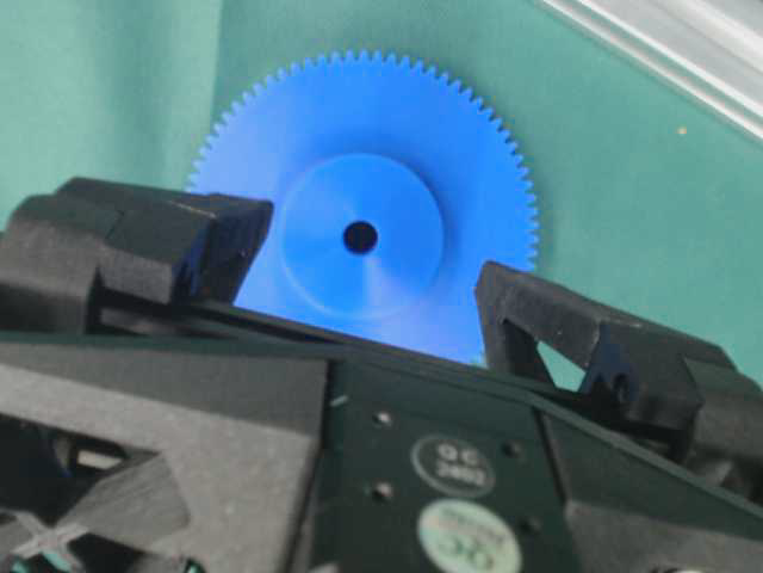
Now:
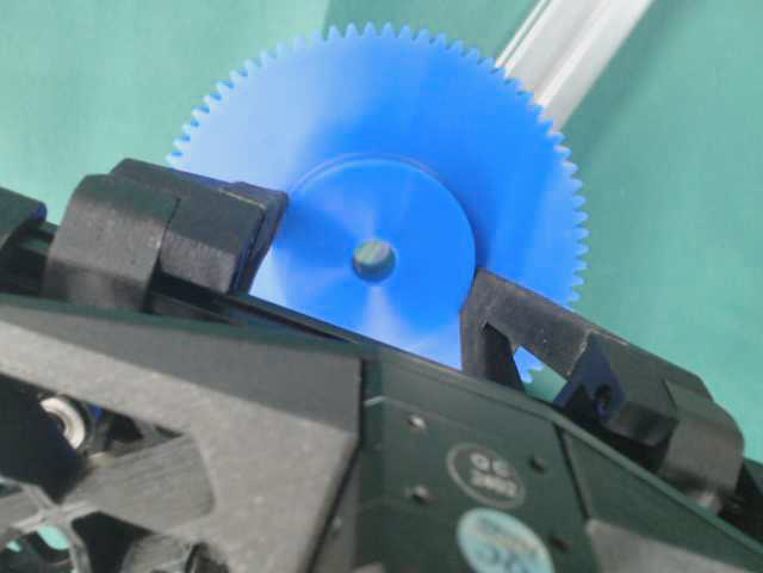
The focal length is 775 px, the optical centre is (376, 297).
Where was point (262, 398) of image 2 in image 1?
moved
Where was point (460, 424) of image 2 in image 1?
moved
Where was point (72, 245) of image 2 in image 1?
moved
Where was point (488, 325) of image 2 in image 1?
moved
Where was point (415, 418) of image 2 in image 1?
moved
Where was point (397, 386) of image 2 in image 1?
moved
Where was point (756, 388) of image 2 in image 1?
out of view
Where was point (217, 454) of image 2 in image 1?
moved
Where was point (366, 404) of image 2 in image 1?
moved
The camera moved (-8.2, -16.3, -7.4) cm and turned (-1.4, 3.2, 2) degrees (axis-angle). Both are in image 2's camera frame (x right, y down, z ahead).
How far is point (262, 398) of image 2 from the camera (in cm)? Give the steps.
Match in image 1: it moved, so can't triangulate
Depth ≈ 9.3 cm
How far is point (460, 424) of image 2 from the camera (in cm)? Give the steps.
Match in image 1: it moved, so can't triangulate
Depth ≈ 9.9 cm
